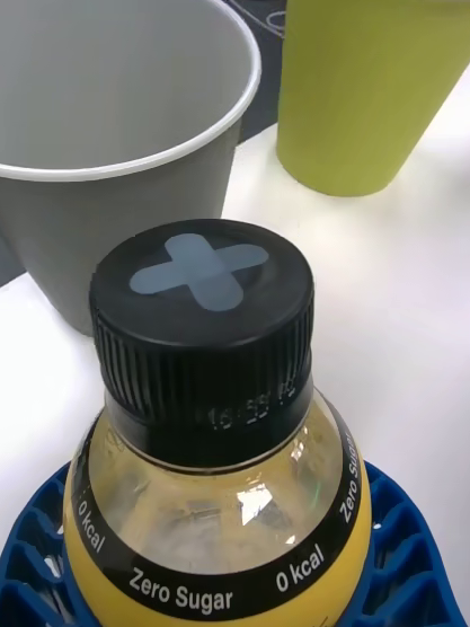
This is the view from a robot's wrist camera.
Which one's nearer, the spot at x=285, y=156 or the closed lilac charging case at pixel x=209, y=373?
Closed lilac charging case not found
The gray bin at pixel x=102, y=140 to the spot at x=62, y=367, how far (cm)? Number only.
20.8
